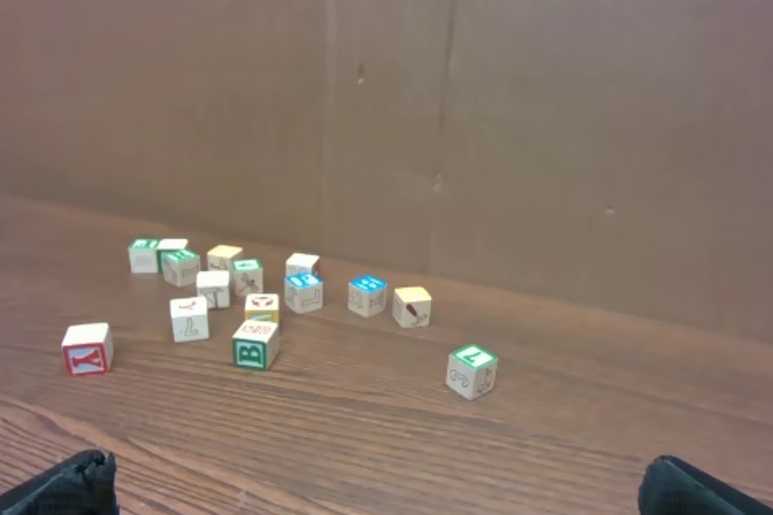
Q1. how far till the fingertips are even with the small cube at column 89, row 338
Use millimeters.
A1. The small cube at column 89, row 338 lies ahead of the gripper tips, along the gripper axis, by 288 mm.

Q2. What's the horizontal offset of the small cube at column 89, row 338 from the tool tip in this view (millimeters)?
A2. To be in line with the small cube at column 89, row 338, the fingertips should slide 243 mm to the left.

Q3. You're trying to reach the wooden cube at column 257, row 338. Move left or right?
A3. To grasp the wooden cube at column 257, row 338, the jaws have to slide left.

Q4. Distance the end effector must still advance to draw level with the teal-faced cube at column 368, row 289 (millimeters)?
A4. Depth-wise, along the approach, the teal-faced cube at column 368, row 289 lies in front of the fingers by 411 mm.

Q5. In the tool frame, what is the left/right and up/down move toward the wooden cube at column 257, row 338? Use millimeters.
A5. The in-plane displacement from the gripper axis to the wooden cube at column 257, row 338 amounts to 113 mm to the left and 146 mm down.

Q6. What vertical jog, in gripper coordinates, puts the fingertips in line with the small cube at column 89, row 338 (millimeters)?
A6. The up/down move of the end effector in its own frame that lines it up with the small cube at column 89, row 338 is 138 mm down.

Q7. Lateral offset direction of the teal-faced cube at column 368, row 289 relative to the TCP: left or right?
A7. Relative to the gripper, the teal-faced cube at column 368, row 289 is on the left.

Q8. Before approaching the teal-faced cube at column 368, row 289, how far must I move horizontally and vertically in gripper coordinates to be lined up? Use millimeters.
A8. The in-plane displacement from the gripper axis to the teal-faced cube at column 368, row 289 amounts to 25 mm to the left and 150 mm down.

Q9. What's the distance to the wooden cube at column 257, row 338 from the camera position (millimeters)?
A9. The depth of the wooden cube at column 257, row 338 is 434 mm.

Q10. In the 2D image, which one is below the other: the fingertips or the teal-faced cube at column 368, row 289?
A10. In the 2D image, the fingertips are below the teal-faced cube at column 368, row 289.

